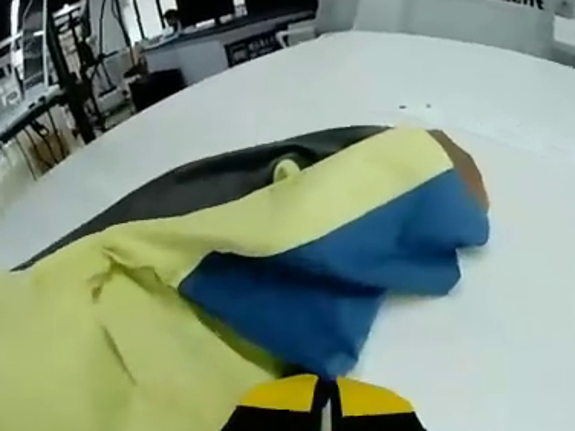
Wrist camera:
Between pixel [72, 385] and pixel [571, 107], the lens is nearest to pixel [72, 385].
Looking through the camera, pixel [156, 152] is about 394 mm away.
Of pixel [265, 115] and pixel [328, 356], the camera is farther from pixel [265, 115].
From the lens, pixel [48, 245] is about 285 mm away.
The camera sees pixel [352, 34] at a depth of 893 mm.
